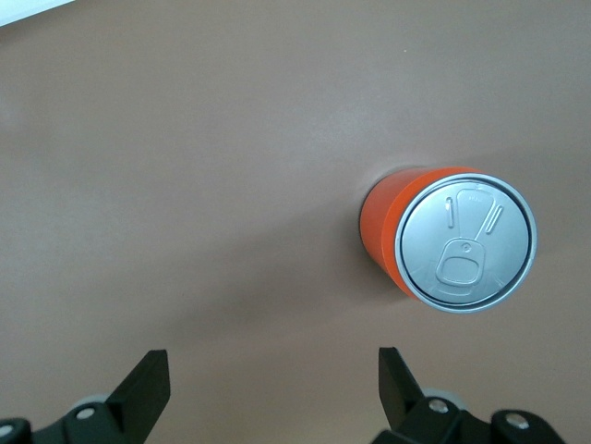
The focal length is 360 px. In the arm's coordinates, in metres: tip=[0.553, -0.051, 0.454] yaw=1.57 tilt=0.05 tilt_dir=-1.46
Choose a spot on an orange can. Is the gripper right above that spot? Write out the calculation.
Orange can: pixel (392, 236)
Where the gripper would land: (301, 225)
Offset right in the image: about 0.114 m
Offset up in the image: about 0.011 m (measured parallel to the ground, though from here the point appears below the landing spot)
Image right, in the arm's axes = (cos(yaw), sin(yaw)) = (cos(1.57), sin(1.57)) = (0.001, 1.000)
Image up, in the arm's axes = (-sin(yaw), cos(yaw)) = (-1.000, 0.001)
Move = offset right * image right + offset up * image up = 0.114 * (0.001, 1.000) + 0.011 * (-1.000, 0.001) = (-0.011, 0.114) m
Target = tip + move = (0.553, -0.051) + (-0.011, 0.114) = (0.542, 0.063) m
Length of the move = sqrt((-0.011)^2 + 0.114^2) = 0.115 m
Lined up (within 0.02 m)? 0.115 >= 0.02, so no
